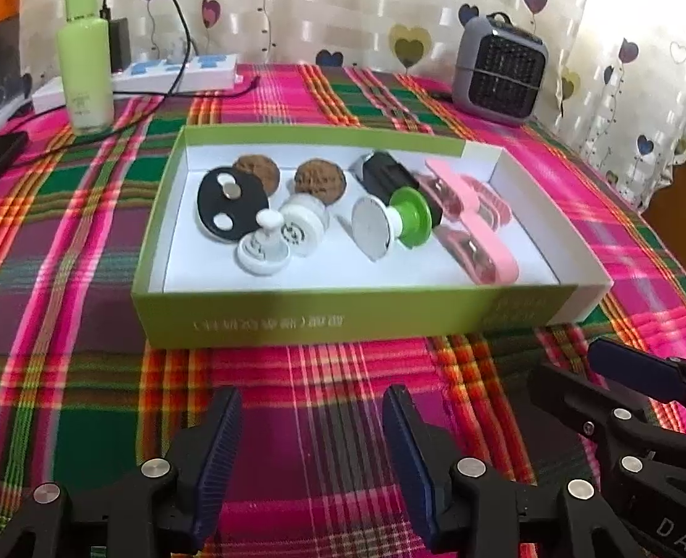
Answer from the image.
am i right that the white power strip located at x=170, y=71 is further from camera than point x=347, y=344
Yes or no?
yes
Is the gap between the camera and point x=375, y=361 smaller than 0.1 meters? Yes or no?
no
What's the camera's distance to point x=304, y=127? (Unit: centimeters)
approximately 23.4 centimeters
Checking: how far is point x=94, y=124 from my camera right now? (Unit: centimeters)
approximately 27.1 centimeters
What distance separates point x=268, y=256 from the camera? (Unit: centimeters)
approximately 17.4 centimeters
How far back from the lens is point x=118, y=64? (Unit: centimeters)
approximately 33.0 centimeters
